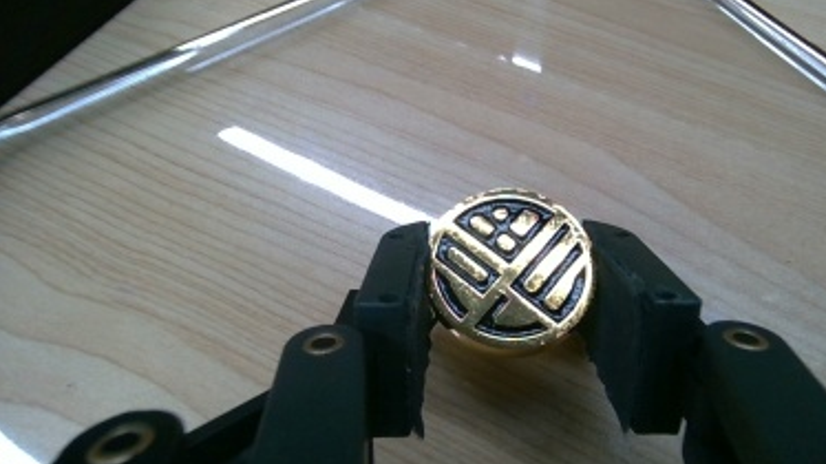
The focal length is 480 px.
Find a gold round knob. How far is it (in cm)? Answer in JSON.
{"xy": [511, 275], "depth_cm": 8.7}
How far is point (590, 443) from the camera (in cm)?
10.3
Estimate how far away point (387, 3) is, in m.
0.170
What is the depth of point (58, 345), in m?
0.117
